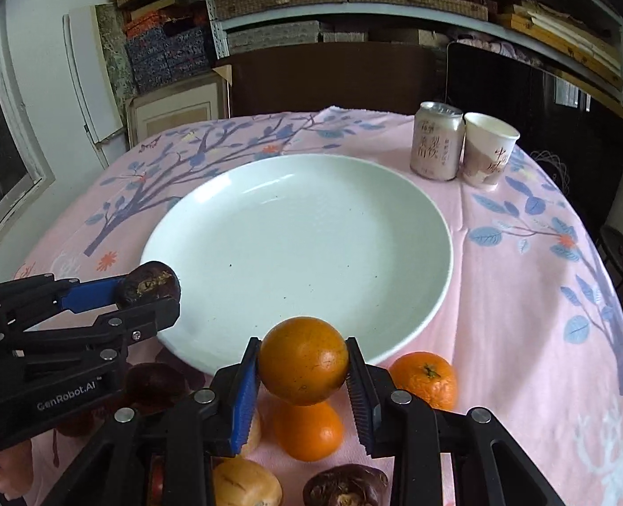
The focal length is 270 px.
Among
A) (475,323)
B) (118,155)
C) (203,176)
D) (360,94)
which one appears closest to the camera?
(475,323)

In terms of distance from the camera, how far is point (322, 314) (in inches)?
7.47

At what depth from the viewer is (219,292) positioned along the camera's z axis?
208 millimetres

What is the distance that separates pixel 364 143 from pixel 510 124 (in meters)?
0.810

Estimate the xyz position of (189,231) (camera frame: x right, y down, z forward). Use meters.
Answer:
(-0.121, -0.023, 0.254)

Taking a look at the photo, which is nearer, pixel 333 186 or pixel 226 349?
pixel 226 349

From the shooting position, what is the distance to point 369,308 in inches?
7.44

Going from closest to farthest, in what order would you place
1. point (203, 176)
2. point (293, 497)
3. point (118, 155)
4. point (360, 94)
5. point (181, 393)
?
point (293, 497)
point (181, 393)
point (203, 176)
point (360, 94)
point (118, 155)

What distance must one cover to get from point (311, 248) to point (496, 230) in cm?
19.4

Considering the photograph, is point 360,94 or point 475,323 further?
point 360,94

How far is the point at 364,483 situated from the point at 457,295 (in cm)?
15.3

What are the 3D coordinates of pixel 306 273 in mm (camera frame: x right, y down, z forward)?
(-4, 17, 217)

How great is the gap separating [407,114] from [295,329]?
1.090m

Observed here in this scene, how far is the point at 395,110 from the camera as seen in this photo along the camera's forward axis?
3.090 feet

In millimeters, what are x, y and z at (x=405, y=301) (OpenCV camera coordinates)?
(65, 33, 179)

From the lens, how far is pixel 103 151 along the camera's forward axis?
3.496 ft

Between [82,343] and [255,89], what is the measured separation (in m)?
1.193

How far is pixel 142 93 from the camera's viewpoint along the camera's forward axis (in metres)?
1.113

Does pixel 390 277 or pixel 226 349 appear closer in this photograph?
pixel 226 349

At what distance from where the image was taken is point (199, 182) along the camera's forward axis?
0.357 metres

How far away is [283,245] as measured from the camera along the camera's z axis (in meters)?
0.241

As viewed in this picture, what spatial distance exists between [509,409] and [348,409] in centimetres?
11.1

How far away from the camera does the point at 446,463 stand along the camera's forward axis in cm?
10.7
